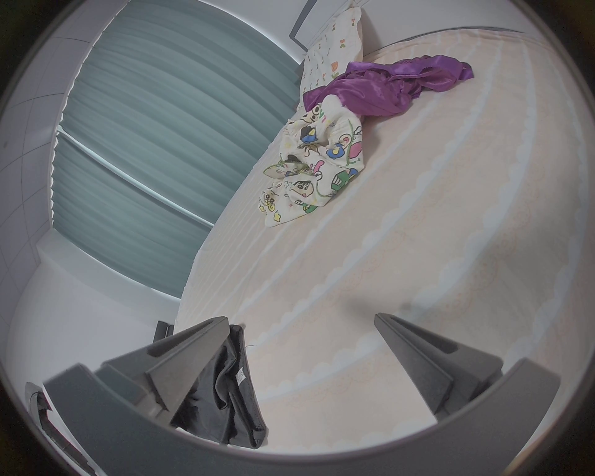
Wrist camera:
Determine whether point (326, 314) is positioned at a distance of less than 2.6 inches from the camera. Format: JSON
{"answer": false}
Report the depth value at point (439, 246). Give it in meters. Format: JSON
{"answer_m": 0.104}
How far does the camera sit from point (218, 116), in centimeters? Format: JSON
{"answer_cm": 109.6}
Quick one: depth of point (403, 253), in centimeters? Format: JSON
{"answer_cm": 12.6}
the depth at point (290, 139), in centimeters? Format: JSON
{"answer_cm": 28.9}
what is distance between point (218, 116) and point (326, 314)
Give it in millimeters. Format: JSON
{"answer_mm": 1631}
